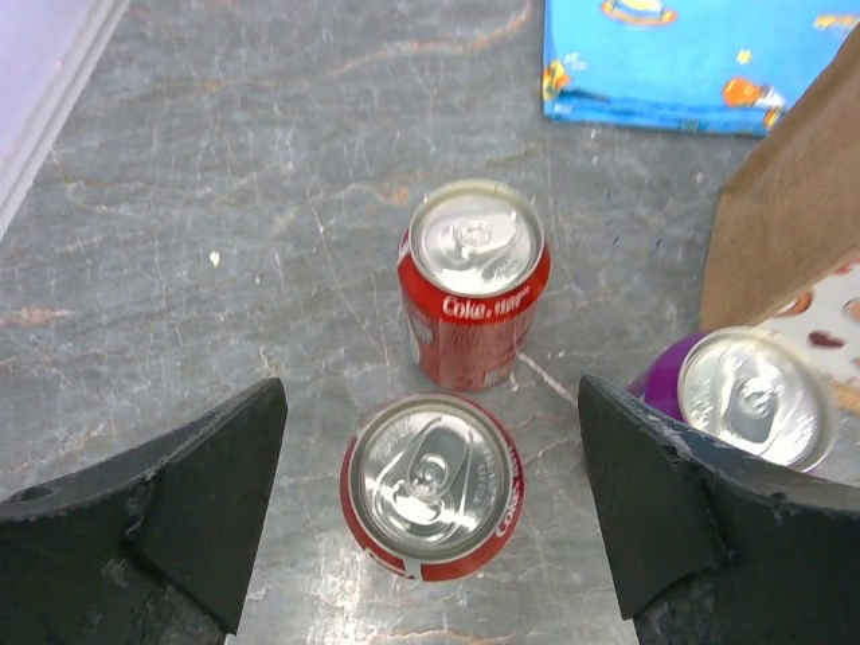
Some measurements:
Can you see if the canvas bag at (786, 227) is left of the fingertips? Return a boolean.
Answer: false
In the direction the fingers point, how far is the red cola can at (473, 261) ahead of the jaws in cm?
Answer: about 7.0 centimeters
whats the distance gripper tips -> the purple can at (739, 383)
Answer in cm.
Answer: about 11.5 centimeters
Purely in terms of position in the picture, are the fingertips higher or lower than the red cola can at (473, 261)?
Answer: lower
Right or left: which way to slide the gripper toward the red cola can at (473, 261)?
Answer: right
